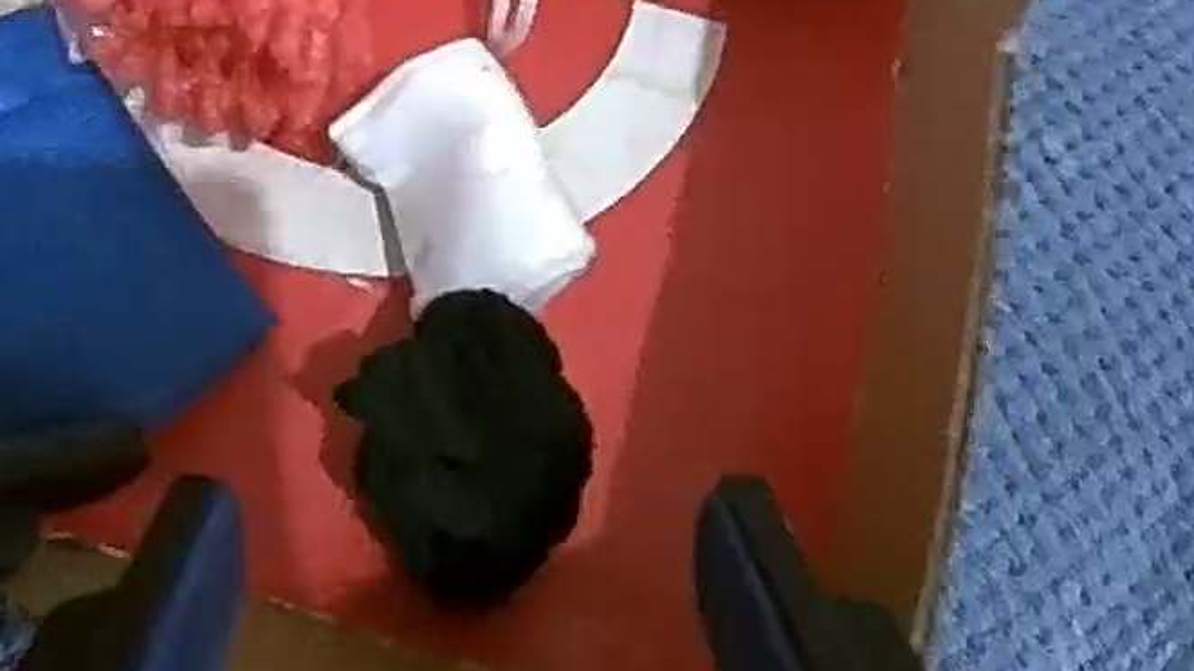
Width-wise, the black knitted yarn ball comes in at 3.6 centimetres.
